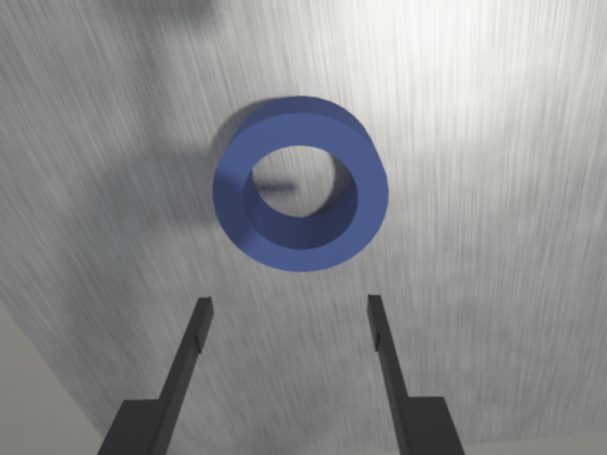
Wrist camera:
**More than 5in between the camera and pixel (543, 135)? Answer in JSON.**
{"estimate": true}

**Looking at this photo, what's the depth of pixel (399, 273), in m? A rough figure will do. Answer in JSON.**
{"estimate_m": 0.34}

